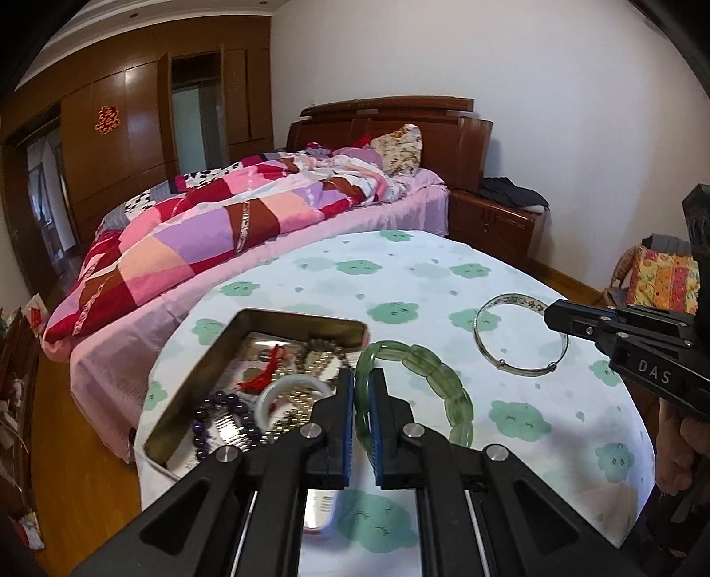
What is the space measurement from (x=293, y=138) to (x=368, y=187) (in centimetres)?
180.8

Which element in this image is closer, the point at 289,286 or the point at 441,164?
the point at 289,286

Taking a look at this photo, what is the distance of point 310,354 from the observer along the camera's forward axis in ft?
0.966

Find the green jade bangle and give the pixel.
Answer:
(420, 391)

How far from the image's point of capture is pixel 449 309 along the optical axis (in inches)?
13.90

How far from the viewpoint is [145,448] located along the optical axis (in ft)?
0.448

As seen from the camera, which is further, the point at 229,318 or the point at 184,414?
the point at 229,318

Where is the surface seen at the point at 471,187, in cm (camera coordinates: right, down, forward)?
(67.1, -70.5, 141.7)

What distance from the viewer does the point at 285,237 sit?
36.24 inches

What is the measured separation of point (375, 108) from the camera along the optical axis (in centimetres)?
170.4

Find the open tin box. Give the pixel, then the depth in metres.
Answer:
(213, 368), 0.244 metres

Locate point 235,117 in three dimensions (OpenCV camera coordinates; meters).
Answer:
(-1.424, -2.191, 2.393)

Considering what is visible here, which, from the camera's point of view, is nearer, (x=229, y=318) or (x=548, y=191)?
(x=229, y=318)

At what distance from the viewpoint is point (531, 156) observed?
1234mm

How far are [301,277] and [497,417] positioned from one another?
333 mm

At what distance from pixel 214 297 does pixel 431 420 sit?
34.1cm

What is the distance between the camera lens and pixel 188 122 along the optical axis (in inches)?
99.72

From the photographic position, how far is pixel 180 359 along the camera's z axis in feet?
0.890

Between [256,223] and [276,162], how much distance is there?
0.670 m
